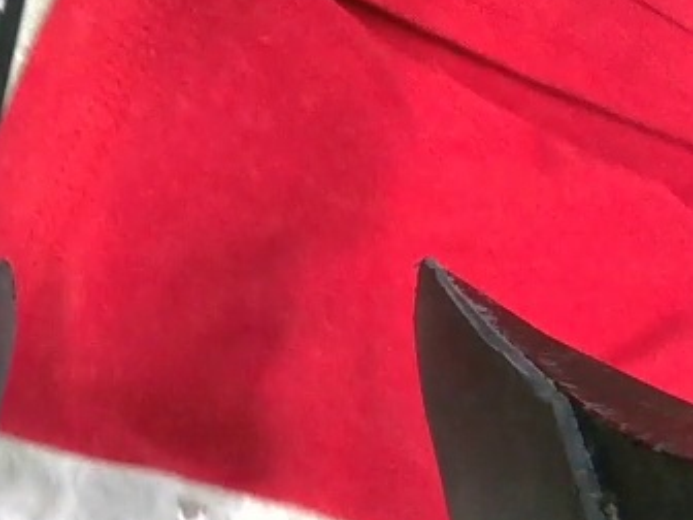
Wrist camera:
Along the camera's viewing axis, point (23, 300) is 7.5 inches out.
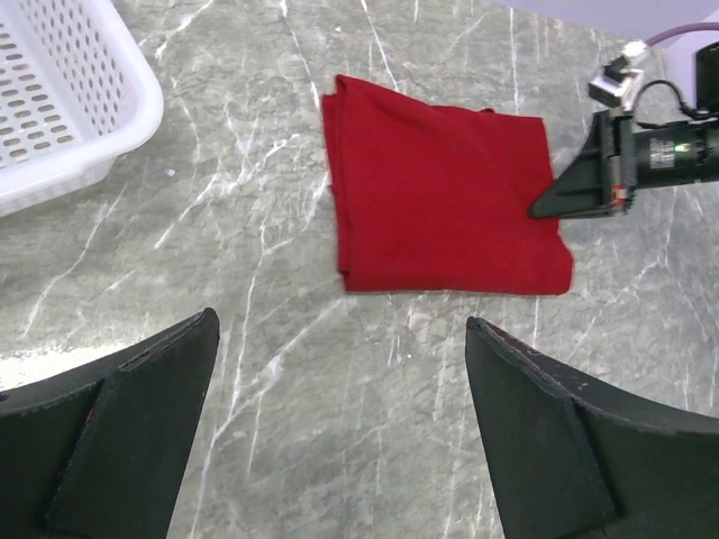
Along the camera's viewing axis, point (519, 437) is 3.9 inches out.
